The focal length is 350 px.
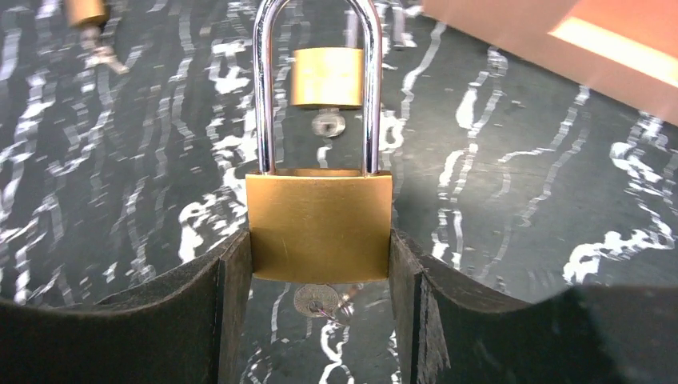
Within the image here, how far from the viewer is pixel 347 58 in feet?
0.78

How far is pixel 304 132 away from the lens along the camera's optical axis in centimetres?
26.1

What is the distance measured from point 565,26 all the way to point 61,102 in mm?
391

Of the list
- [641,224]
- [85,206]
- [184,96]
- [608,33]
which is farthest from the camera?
[85,206]

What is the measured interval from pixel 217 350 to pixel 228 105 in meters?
0.22

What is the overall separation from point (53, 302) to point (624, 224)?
18.37 inches

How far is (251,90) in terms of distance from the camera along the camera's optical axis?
0.27m

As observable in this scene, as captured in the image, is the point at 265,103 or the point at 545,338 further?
the point at 265,103

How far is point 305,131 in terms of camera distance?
261 mm

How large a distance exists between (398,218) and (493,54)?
12.8 centimetres

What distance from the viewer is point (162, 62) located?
0.934 feet

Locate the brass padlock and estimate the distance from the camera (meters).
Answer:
(318, 223), 0.134 meters

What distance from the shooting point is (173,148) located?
0.29m

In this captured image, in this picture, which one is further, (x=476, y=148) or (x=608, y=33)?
(x=476, y=148)

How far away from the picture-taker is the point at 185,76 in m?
0.28

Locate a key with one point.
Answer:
(318, 300)

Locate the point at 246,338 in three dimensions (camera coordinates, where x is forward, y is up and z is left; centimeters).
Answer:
(27.8, -11.5, 7.5)

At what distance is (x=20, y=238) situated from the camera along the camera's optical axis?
12.74 inches

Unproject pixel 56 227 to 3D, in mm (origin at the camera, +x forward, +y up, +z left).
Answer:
(314, -29, 260)
